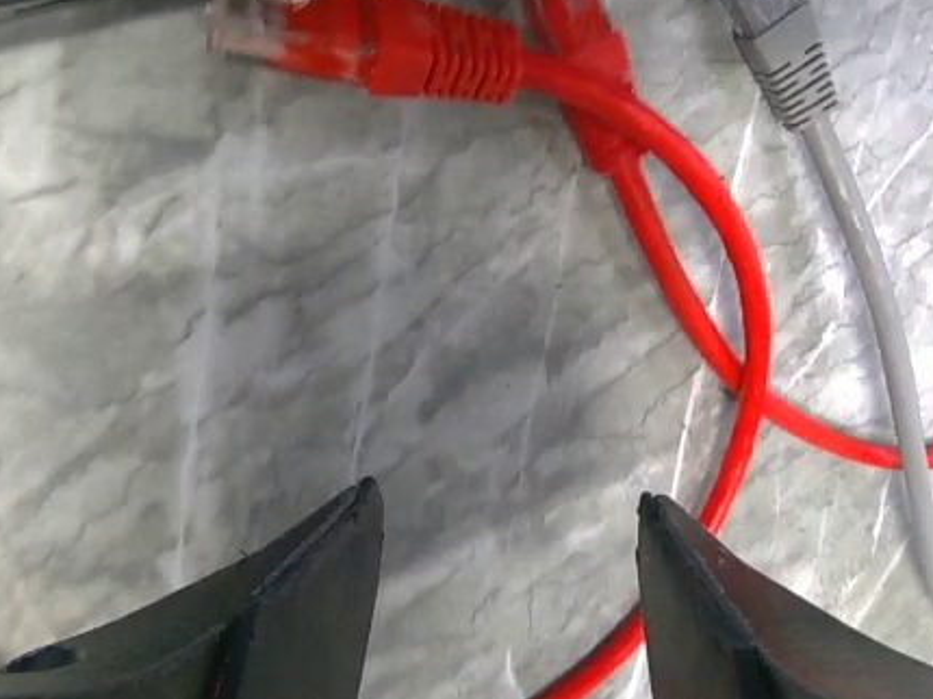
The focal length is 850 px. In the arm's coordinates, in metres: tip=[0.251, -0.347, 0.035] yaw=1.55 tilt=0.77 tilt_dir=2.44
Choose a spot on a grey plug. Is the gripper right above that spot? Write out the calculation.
Grey plug: at (773, 20)
Going straight down, the gripper lands at: (457, 468)
Offset right in the image ≈ 0.060 m
Offset up in the image ≈ 0.083 m
Image right, in the arm's axes = (cos(yaw), sin(yaw)) = (cos(1.55), sin(1.55)) = (0.021, 1.000)
Image up, in the arm's axes = (-sin(yaw), cos(yaw)) = (-1.000, 0.021)
Move = offset right * image right + offset up * image up = 0.060 * (0.021, 1.000) + 0.083 * (-1.000, 0.021) = (-0.082, 0.062) m
New position = tip + move = (0.251, -0.347) + (-0.082, 0.062) = (0.169, -0.285) m
Length of the move = sqrt((-0.082)^2 + 0.062^2) = 0.103 m
Lined up (within 0.02 m)? 0.103 >= 0.02, so no
